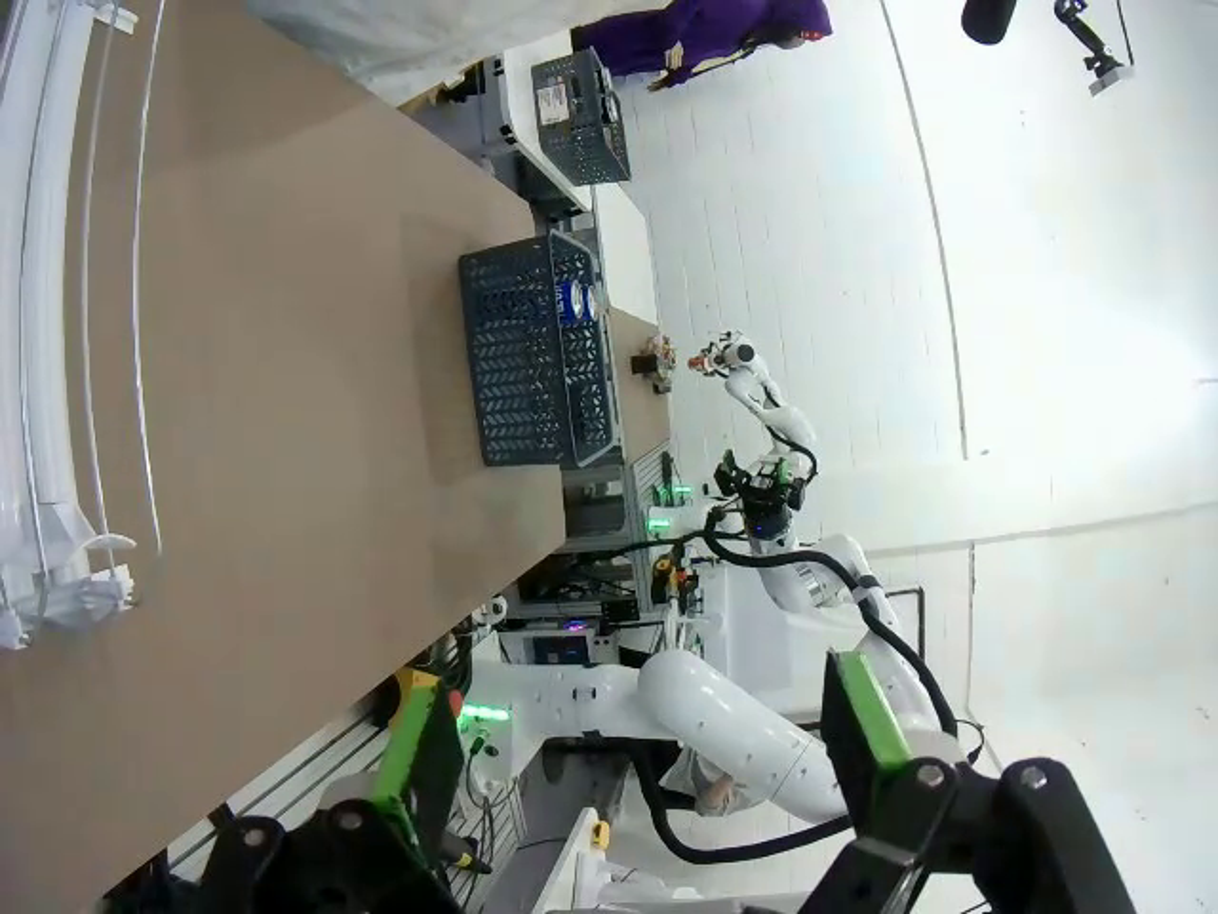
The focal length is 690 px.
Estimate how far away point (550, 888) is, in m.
1.050
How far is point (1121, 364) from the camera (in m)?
3.624
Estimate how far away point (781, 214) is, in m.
3.984
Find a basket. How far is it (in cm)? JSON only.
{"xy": [539, 370], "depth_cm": 83.6}
